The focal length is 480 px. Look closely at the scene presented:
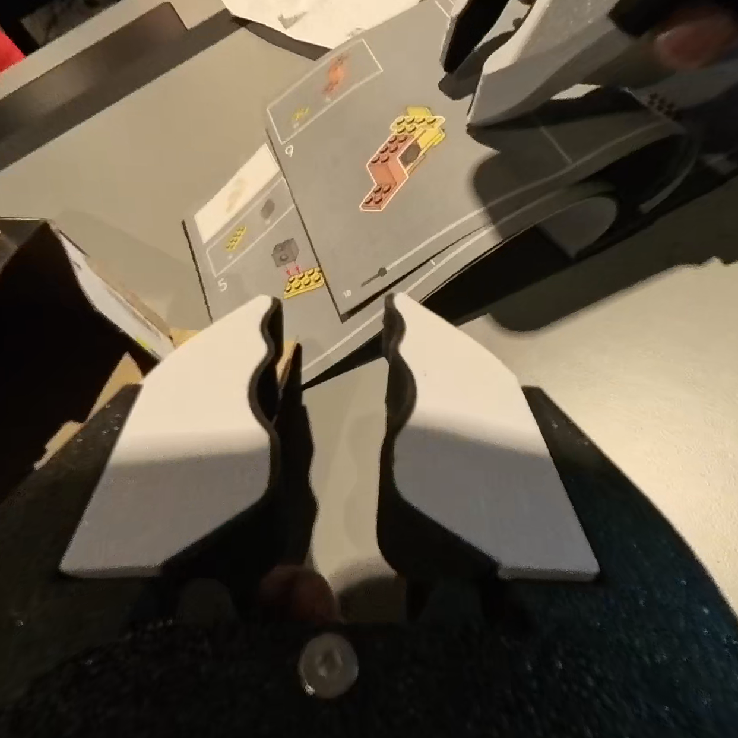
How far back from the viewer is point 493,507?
0.07 metres

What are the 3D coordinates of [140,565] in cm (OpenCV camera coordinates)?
(-3.0, 2.5, 6.2)

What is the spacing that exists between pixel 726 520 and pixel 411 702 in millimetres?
129

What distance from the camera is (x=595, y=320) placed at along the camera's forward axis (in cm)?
17.3

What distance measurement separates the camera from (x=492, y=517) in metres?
0.07

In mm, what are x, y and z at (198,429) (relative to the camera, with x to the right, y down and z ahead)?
(-30, 10, 81)

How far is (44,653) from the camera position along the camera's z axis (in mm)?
53

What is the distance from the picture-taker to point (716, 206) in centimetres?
18.0

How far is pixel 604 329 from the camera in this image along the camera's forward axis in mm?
171

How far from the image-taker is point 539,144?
0.16 metres

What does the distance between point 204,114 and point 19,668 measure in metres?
0.33

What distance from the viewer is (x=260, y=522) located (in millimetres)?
70

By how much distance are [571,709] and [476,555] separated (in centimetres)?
1.9

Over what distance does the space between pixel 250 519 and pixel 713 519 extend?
0.13 meters

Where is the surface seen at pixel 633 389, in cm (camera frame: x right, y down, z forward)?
(8.3, 0.6, 16.0)

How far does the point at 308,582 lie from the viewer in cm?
11.5
